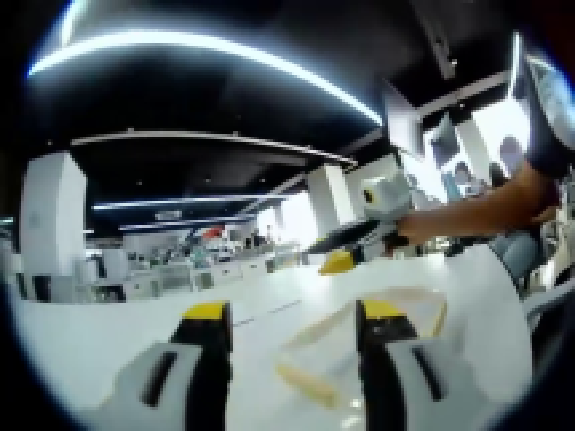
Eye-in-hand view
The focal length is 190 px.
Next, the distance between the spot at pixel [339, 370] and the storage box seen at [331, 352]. 5 cm.
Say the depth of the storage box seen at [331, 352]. 23 cm.
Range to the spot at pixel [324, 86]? 200 cm.
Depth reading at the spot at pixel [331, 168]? 497 cm.
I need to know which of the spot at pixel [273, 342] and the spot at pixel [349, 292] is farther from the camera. The spot at pixel [349, 292].
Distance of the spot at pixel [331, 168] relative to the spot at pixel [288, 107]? 262 cm.
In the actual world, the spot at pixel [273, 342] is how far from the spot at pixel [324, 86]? 259 cm.
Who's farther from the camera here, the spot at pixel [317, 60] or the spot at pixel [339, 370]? The spot at pixel [317, 60].
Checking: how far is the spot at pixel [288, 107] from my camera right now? 264 cm.
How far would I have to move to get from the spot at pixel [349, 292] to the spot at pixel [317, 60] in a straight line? 249 cm.
